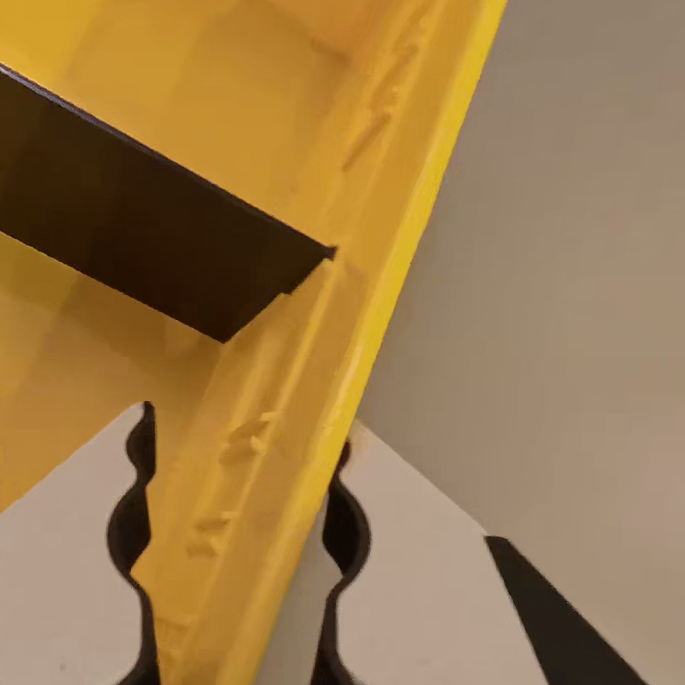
Operator: which of the spot at pixel (126, 246) and the spot at pixel (339, 523) does the camera see from farther away
Robot: spot at pixel (126, 246)
Operator: whats closer to the camera the spot at pixel (246, 196) or the spot at pixel (137, 523)
Robot: spot at pixel (137, 523)
Operator: Please tell me the depth of the spot at pixel (345, 517) as seen from the camera. [m] A rough figure will do. Number only.
Robot: 0.10
